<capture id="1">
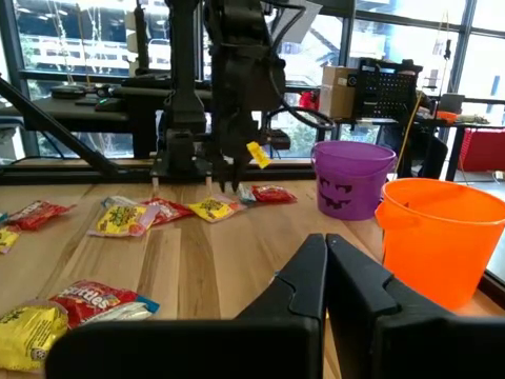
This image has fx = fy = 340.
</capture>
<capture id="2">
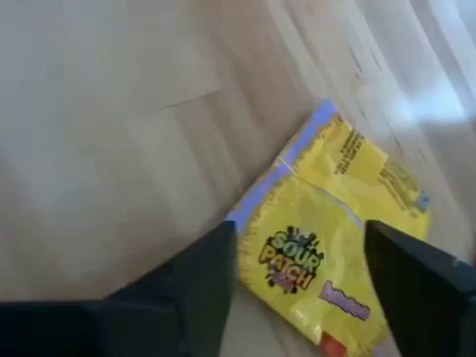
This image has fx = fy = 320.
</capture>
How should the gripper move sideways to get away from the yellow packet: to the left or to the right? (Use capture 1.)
right
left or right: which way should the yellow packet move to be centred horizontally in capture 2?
left
